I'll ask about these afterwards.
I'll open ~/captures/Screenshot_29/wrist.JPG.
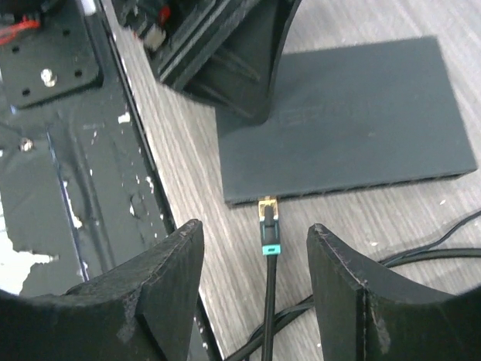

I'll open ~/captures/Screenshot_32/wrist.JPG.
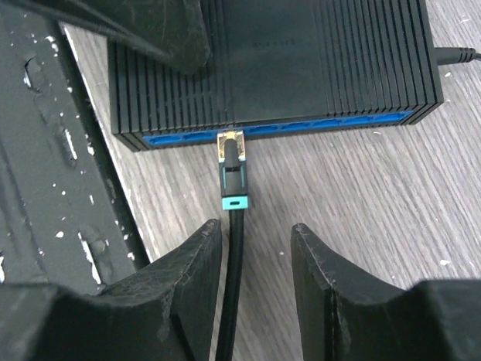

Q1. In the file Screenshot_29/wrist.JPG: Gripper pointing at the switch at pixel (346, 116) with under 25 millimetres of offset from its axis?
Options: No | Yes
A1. No

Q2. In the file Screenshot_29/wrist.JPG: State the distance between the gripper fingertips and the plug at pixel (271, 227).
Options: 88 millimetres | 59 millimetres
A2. 59 millimetres

